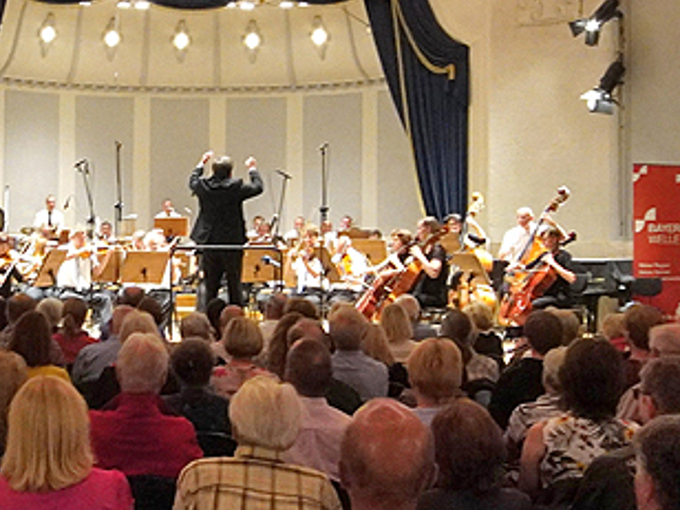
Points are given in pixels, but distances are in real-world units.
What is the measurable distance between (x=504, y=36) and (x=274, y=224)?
3.66m

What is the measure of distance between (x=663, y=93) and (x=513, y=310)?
3012mm

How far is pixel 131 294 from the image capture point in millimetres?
7965

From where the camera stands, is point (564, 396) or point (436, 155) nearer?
point (564, 396)

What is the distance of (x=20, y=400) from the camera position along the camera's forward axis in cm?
337

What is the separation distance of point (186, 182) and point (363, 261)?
5.23 meters

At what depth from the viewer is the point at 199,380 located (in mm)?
4822

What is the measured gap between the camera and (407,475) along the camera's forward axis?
246cm

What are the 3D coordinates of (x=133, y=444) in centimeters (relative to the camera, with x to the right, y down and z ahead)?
(-53, 49, 406)

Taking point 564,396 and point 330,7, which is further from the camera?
point 330,7

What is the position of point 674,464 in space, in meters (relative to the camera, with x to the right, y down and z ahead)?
(0.50, 0.31, 2.43)

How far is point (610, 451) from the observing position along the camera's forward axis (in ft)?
12.4

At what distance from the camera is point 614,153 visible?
14.7 metres

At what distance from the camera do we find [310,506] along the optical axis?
330cm

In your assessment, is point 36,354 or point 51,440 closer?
point 51,440

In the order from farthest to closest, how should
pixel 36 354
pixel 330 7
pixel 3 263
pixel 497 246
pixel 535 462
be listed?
pixel 330 7 > pixel 497 246 > pixel 3 263 > pixel 36 354 > pixel 535 462

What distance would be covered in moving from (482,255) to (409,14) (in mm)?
3898

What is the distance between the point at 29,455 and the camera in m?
3.37

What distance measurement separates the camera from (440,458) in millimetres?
3216

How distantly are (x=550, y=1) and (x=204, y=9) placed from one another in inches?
147

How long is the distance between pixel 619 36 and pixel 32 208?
23.7 feet

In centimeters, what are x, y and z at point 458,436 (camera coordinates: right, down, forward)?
(23, 36, 321)

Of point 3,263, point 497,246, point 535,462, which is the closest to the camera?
point 535,462
